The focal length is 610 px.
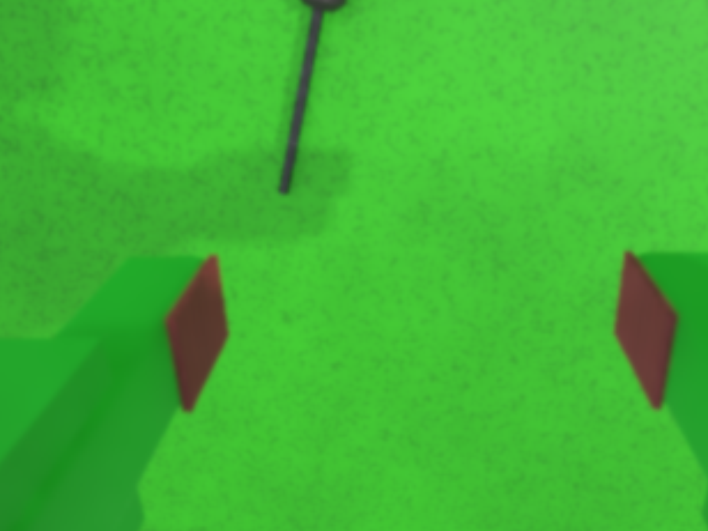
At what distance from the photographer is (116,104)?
0.217m

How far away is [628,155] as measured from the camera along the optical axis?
0.200 m

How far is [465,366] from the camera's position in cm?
24.6

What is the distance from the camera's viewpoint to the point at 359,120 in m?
0.208

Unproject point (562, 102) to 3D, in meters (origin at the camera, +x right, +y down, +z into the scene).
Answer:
(0.070, -0.055, 0.195)

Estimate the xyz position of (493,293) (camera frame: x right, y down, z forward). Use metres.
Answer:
(0.053, 0.010, 0.230)

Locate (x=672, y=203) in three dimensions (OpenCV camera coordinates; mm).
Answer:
(113, -22, 205)

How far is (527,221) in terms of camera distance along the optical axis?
0.216 m

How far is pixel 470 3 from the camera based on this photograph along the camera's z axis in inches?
7.30

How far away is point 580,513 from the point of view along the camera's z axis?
0.893ft

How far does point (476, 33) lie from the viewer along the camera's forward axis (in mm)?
189

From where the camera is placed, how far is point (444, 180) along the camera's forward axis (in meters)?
0.213
